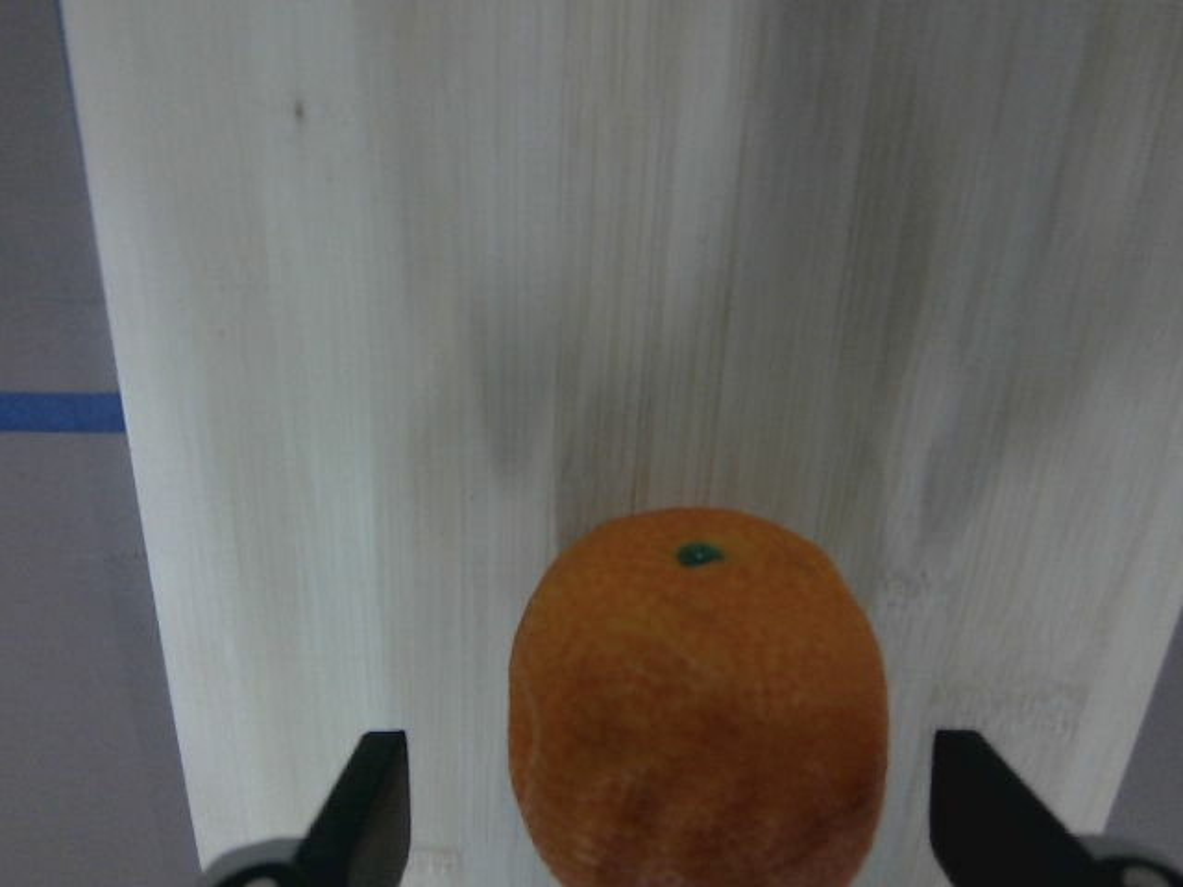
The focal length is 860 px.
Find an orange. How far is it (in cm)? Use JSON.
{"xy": [697, 703], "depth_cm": 13.3}
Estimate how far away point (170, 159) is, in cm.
16.7
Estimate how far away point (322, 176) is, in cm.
16.8
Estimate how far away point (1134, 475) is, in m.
0.188
